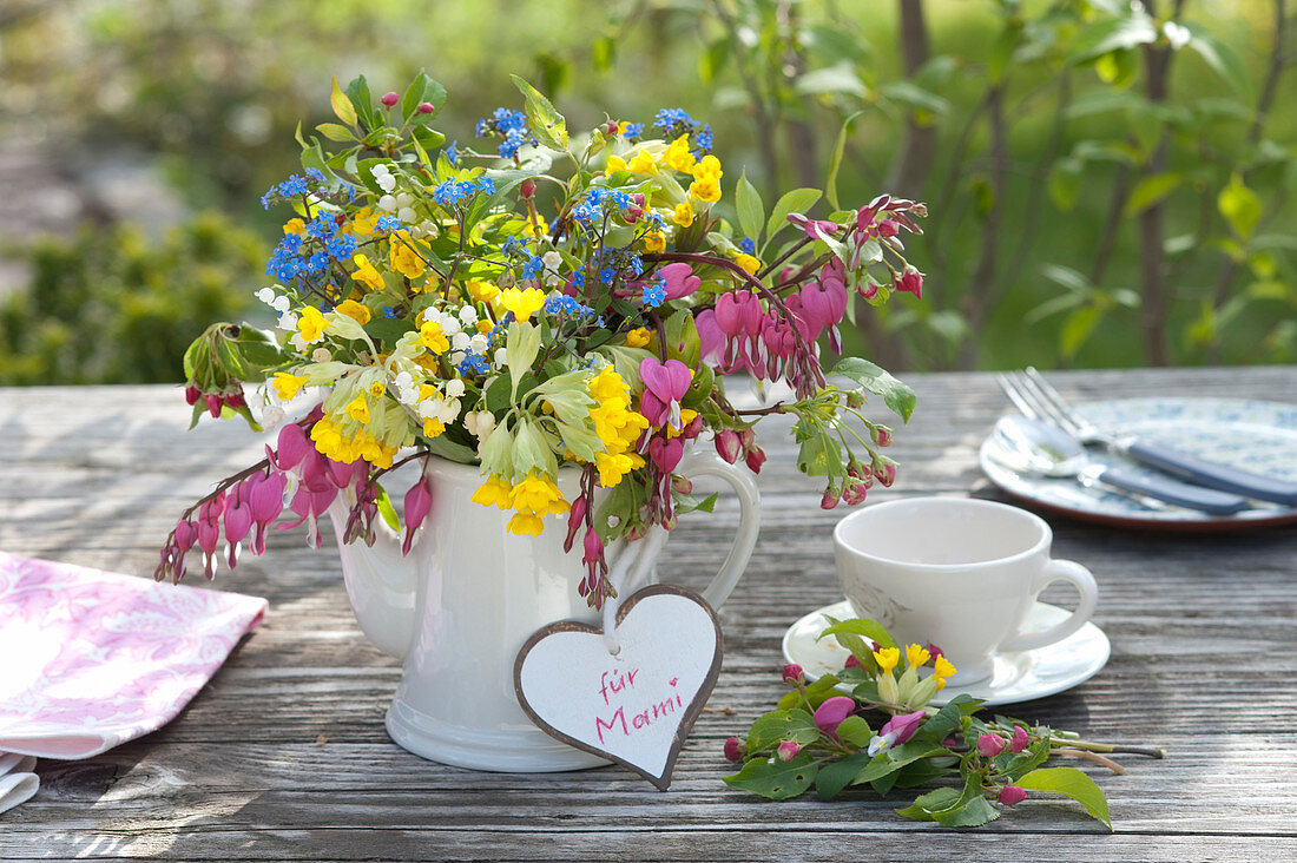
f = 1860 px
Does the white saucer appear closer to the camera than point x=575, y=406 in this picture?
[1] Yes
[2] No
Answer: 2
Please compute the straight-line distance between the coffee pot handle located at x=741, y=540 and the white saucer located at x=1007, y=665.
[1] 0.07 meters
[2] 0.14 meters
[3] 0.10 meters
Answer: 2
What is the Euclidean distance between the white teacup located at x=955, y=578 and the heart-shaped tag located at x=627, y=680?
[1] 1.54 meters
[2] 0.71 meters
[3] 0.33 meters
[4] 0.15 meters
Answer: 4
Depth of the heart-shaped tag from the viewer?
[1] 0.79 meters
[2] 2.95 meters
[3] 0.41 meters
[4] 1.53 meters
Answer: 1
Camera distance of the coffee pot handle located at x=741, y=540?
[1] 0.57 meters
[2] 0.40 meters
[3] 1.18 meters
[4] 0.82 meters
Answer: 4
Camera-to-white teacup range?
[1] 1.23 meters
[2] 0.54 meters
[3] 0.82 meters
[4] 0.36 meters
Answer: 3
